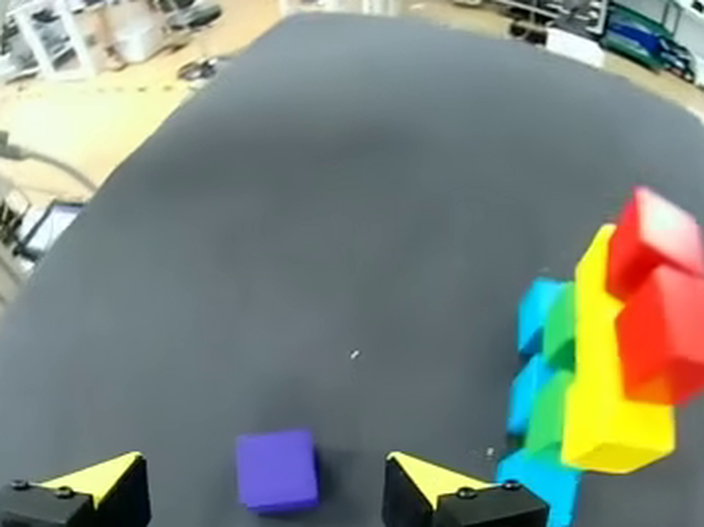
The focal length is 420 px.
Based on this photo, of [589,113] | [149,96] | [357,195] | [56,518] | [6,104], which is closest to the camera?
[56,518]

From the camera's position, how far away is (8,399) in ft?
0.60

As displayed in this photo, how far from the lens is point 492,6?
3.15m

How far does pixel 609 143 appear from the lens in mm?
361

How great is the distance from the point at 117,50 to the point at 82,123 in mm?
836

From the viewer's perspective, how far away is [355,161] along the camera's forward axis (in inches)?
12.43

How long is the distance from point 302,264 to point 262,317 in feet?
0.14

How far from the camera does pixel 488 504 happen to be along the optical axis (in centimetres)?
6.7

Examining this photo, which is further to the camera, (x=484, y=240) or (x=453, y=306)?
(x=484, y=240)

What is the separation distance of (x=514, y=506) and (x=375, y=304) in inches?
6.73

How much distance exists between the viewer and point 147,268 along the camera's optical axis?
0.813 ft

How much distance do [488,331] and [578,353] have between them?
8.1cm

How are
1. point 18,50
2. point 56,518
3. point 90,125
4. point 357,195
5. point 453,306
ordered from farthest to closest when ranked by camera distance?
point 18,50, point 90,125, point 357,195, point 453,306, point 56,518

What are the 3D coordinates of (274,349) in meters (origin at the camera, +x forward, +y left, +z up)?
(0.213, 0.040, -0.045)

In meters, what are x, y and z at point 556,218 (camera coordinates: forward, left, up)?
(0.283, -0.152, 0.036)

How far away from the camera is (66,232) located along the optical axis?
272 millimetres

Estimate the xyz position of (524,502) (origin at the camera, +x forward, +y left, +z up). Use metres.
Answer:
(0.066, -0.035, -0.043)

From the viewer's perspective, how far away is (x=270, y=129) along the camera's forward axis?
1.136 ft

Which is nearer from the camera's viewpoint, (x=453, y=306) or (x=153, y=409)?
(x=153, y=409)

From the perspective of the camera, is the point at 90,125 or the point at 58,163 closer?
the point at 58,163

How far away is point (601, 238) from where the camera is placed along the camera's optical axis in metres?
0.15

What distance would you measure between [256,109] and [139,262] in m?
0.19

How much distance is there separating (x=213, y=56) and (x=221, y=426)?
264.5 cm
